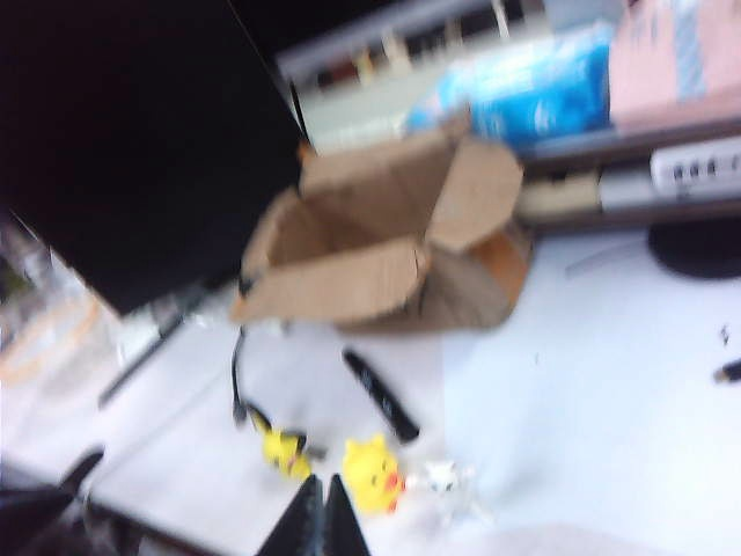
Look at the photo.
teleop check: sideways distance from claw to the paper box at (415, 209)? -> Right by 0.037 metres
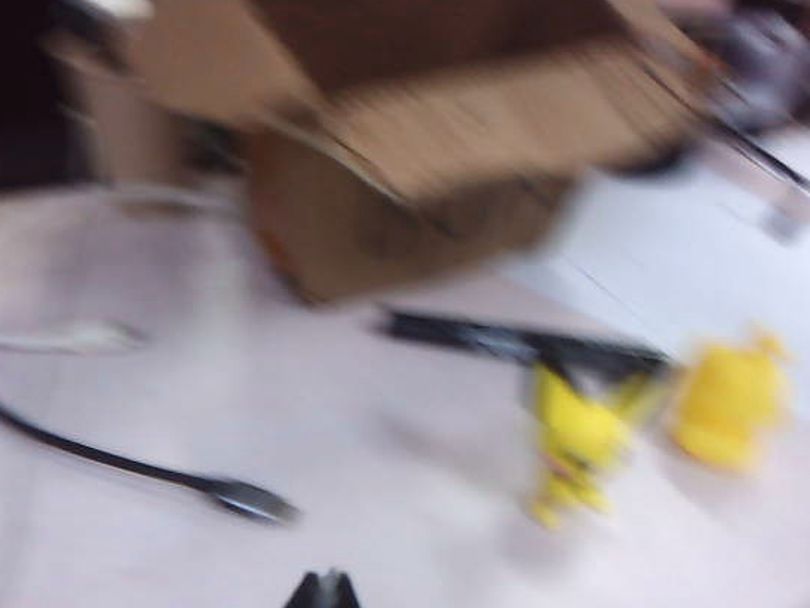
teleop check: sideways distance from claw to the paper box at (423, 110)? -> Right by 0.018 metres
